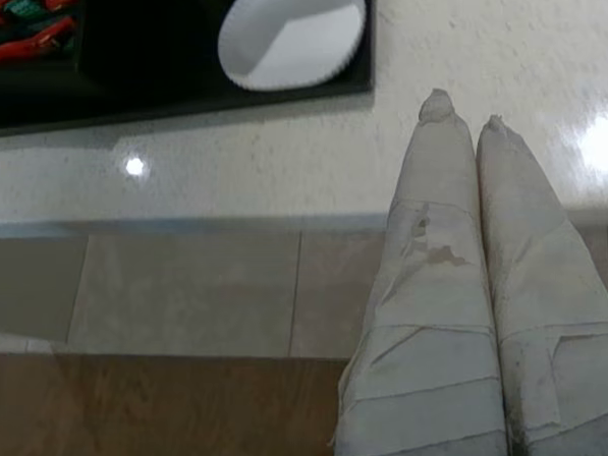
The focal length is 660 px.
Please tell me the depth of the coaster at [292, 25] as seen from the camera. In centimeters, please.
Roughly 44.9 cm.
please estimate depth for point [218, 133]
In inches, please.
Looks like 18.1 in.
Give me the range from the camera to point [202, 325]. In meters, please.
Point [202, 325] sits about 1.424 m away.
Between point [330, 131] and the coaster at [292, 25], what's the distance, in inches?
The distance is about 3.3 in.
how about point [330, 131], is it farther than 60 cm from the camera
Nope.
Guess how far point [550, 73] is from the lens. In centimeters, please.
Its depth is about 37.9 cm.
